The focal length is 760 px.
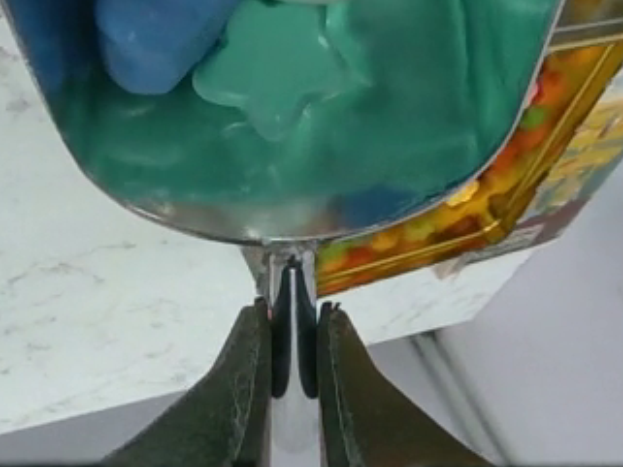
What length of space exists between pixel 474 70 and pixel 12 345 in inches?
15.76

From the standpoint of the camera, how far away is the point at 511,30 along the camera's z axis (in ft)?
0.314

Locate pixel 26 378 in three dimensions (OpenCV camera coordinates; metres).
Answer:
(-0.180, 0.092, 0.477)

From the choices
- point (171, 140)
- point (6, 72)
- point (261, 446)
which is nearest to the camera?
point (261, 446)

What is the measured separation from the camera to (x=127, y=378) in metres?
0.535

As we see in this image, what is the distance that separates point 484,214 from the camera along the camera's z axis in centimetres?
48.1

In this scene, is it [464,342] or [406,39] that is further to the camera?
[464,342]

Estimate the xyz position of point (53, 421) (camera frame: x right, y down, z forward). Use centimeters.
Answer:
(-18.7, 13.6, 54.9)

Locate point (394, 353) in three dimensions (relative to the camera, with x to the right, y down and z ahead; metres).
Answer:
(0.085, 0.122, 0.775)

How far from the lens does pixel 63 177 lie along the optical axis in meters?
0.345

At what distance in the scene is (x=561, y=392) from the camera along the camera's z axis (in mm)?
669

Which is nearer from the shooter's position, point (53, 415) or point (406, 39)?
point (406, 39)

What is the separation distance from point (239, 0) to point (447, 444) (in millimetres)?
61

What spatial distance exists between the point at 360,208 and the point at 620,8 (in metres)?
0.301

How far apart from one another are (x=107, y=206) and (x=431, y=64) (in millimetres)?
297

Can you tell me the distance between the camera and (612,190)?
60.9 cm

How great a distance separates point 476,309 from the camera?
74.0 cm

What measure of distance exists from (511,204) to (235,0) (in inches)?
15.57

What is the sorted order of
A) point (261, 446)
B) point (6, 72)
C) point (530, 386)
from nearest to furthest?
point (261, 446), point (6, 72), point (530, 386)

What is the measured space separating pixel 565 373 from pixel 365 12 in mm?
621

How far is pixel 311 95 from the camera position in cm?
10.4

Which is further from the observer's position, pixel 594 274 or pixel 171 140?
pixel 594 274

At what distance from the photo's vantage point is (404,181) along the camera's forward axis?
10.8cm
